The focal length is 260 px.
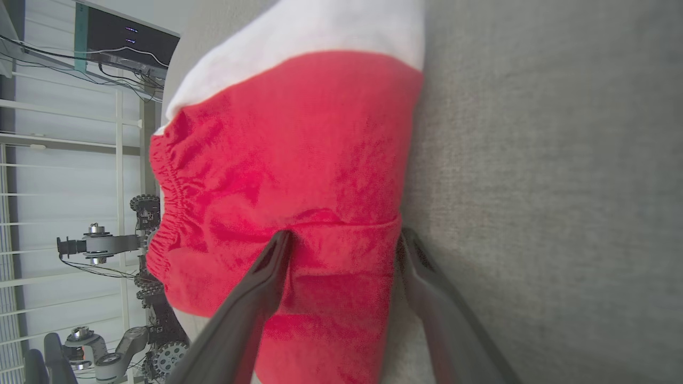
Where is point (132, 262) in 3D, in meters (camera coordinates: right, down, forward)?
(-1.210, 0.418, 1.490)

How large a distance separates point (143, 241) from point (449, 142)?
61.30 inches

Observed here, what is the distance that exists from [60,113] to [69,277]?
0.91 metres

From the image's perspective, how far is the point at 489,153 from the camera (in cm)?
7.5

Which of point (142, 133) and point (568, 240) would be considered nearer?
point (568, 240)

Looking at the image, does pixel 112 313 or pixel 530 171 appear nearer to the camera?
pixel 530 171

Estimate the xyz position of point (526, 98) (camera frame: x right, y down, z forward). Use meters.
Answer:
(0.050, -0.025, 0.069)

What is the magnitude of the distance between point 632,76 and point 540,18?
27 millimetres

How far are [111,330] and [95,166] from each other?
101.2 centimetres

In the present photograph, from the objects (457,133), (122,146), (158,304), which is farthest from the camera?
(122,146)

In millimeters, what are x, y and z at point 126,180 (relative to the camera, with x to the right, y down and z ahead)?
(-1290, -61, 1553)

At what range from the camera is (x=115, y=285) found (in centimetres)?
155.1

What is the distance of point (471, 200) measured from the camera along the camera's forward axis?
7.8cm

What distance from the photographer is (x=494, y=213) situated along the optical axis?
0.240 ft

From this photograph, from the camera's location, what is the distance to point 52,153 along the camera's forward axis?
1.34m

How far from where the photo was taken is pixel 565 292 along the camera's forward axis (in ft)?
0.20

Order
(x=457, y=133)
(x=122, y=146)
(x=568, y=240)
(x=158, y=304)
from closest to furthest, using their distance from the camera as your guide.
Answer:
(x=568, y=240) → (x=457, y=133) → (x=158, y=304) → (x=122, y=146)

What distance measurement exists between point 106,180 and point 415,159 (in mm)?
1988

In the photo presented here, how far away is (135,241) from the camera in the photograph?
1256mm

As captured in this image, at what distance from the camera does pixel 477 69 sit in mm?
79

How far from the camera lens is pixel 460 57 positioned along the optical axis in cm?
8.3

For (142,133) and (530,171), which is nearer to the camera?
(530,171)
